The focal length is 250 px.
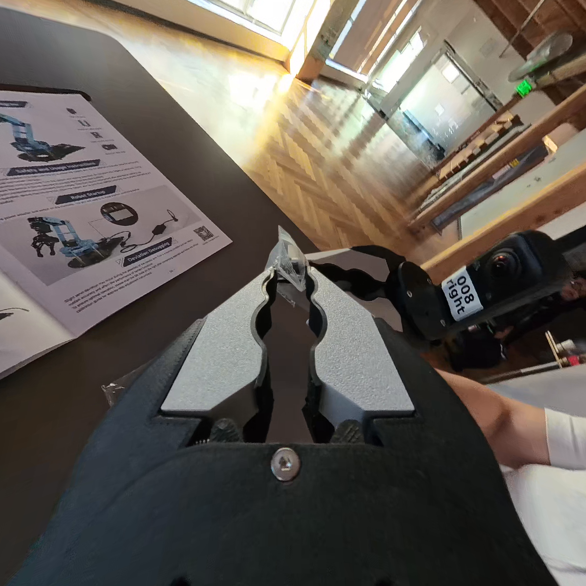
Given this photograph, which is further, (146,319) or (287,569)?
(146,319)

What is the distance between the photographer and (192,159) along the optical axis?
0.400 metres

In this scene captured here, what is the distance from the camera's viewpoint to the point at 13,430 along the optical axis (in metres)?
0.163

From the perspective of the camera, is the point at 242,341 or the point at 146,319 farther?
the point at 146,319

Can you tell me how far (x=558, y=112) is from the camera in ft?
9.316

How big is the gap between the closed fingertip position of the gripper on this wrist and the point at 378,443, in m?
0.108

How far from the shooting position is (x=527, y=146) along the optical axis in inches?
121.73

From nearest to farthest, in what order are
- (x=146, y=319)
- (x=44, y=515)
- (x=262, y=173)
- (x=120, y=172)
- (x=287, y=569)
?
(x=287, y=569) → (x=44, y=515) → (x=146, y=319) → (x=120, y=172) → (x=262, y=173)

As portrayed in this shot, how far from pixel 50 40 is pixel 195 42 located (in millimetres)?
4183

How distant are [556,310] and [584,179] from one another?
246.1 centimetres

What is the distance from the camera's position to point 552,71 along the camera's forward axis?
171.80 inches

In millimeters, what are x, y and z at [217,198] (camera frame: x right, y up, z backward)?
(-118, 147, -383)

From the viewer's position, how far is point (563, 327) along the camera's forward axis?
11.863 feet

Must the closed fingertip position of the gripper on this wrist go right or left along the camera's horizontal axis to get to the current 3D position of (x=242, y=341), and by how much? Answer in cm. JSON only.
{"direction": "left", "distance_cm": 1.7}

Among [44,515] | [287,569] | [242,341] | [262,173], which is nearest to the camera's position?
[287,569]

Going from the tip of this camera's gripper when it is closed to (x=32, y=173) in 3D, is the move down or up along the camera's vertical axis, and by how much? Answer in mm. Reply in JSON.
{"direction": "up", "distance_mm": 107}

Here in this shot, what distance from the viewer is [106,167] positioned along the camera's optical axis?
0.302 meters

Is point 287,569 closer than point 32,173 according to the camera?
Yes

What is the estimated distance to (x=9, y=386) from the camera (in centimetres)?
17.1

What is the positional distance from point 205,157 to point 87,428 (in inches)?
16.08

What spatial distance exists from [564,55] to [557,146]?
143.4 cm

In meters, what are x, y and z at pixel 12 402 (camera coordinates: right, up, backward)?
(-0.192, -0.075, -0.168)

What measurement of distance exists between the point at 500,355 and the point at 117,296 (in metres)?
3.008

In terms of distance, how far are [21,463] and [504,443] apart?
510 millimetres

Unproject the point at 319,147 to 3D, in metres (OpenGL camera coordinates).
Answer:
(0.411, 2.267, -3.825)

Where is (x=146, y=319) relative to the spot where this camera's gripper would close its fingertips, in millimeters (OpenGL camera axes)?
(-142, -40, -88)

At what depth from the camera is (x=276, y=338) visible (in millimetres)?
312
